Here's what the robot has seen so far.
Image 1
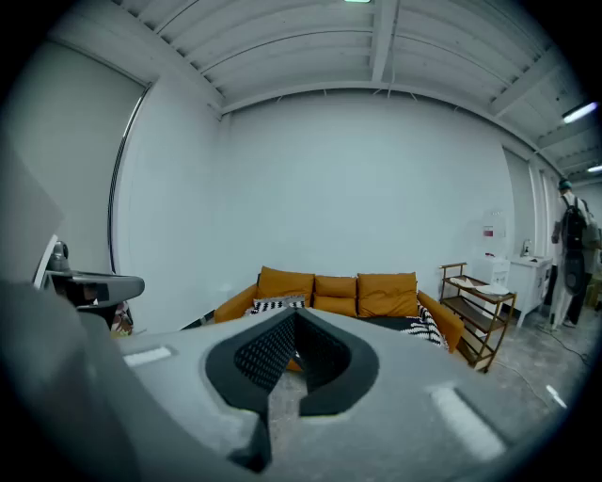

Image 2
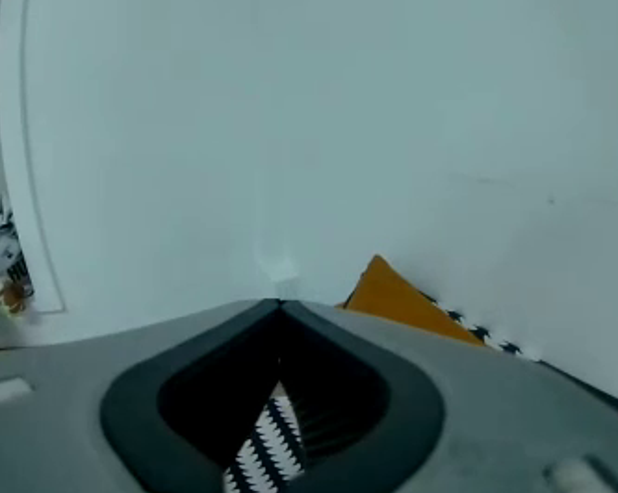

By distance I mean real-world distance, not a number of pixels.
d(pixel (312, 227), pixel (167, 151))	0.6 m
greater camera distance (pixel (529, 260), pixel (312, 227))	pixel (312, 227)
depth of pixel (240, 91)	1.0 m
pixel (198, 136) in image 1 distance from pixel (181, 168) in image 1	0.5 m
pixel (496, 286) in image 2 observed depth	0.5 m
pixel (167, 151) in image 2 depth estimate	1.0 m
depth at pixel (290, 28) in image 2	0.8 m
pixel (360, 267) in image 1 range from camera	1.3 m
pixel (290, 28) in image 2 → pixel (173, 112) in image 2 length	0.5 m
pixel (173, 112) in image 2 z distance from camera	0.9 m
